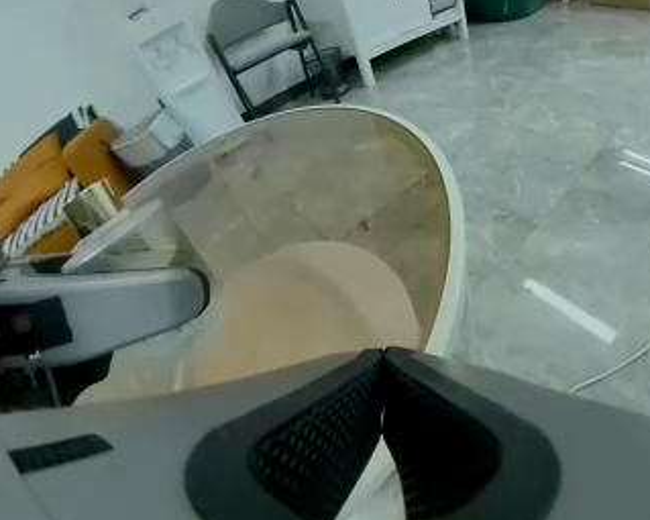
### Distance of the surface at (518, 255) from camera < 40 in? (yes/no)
Yes

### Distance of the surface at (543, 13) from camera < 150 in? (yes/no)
Yes

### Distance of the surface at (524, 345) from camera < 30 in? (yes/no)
Yes

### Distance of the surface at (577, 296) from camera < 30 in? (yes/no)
Yes

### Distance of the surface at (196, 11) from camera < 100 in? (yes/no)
Yes

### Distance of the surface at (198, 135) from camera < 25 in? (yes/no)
No

